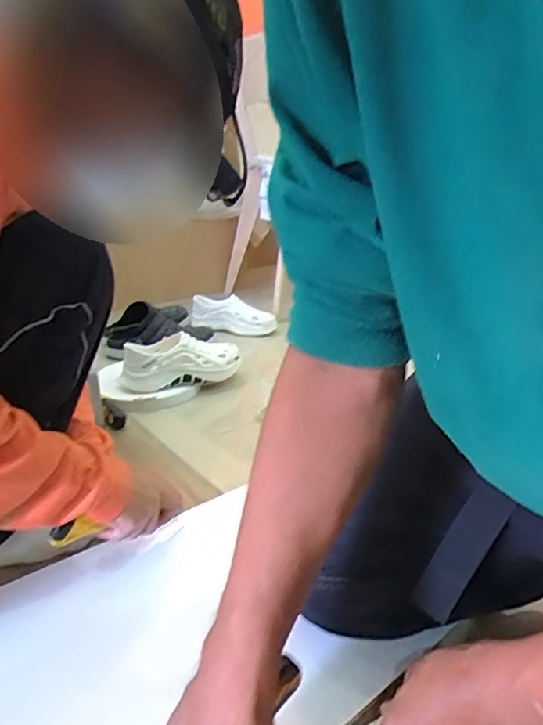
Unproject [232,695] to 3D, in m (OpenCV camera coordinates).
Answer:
(-0.023, 0.198, 0.303)

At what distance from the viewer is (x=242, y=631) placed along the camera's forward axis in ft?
1.008

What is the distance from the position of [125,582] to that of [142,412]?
1.421 feet

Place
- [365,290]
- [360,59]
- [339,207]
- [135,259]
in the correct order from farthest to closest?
[135,259] > [365,290] > [339,207] > [360,59]

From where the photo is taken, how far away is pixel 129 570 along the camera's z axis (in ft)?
1.980

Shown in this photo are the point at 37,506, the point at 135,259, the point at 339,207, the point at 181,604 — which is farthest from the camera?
the point at 135,259

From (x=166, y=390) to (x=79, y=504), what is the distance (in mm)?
543

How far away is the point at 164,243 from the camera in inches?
61.46

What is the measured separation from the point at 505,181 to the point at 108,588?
1.908 feet

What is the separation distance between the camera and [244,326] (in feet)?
4.708

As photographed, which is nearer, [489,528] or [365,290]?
[365,290]

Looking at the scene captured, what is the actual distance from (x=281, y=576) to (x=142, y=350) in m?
0.816

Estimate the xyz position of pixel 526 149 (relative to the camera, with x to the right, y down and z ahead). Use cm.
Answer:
(8.7, -7.2, 17.3)

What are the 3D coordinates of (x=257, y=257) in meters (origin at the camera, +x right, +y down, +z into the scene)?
(-0.055, -0.399, 1.949)

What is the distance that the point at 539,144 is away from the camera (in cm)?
16.8

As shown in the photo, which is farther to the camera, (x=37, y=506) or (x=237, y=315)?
(x=237, y=315)

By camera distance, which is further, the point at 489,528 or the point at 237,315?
the point at 237,315

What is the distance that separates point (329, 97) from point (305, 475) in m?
0.207

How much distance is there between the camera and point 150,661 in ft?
1.927

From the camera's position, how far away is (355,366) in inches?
12.52

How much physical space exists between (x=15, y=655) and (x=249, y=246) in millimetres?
1560

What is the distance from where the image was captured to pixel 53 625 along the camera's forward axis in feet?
1.790

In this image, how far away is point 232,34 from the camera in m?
0.557
